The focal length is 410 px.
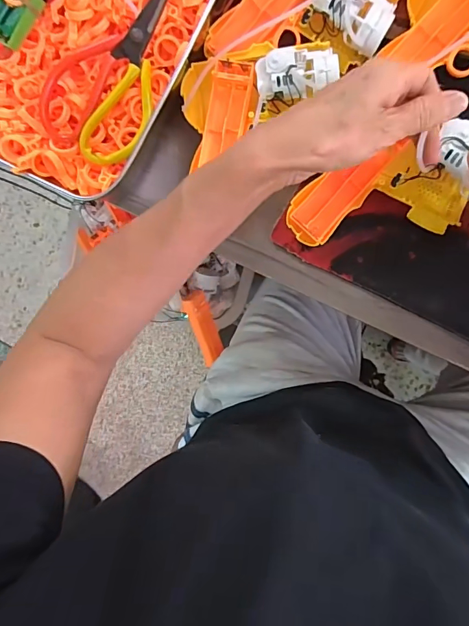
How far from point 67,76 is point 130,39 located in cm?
6.4

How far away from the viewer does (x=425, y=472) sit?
34.0 centimetres

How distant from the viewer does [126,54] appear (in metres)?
0.342

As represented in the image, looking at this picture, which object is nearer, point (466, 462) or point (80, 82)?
point (80, 82)

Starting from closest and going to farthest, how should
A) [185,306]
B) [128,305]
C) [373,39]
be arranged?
[128,305] → [373,39] → [185,306]

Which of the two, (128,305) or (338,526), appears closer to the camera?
(338,526)

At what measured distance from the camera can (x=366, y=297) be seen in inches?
13.83

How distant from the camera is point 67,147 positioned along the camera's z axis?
0.366 m

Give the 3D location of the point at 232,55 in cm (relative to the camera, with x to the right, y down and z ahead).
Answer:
(-0.1, -22.2, 34.7)

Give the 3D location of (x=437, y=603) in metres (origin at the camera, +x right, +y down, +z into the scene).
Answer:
(0.098, 0.139, 0.199)

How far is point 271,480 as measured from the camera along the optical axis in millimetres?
251

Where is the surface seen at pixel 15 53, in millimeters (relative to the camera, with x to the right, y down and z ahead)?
(-182, -218, 352)

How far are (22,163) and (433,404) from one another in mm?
509

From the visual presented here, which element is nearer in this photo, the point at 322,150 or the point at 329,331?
the point at 322,150

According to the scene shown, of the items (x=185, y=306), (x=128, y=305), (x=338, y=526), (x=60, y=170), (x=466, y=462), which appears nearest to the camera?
(x=338, y=526)

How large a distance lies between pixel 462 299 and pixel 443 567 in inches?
7.81

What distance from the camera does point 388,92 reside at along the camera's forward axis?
23.4 cm

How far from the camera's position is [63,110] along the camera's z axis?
0.354 metres

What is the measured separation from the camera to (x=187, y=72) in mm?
358

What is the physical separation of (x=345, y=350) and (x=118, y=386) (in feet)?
2.552

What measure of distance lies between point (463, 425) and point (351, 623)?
37.3 centimetres

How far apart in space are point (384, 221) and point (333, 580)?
270mm

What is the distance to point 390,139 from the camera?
0.240 m
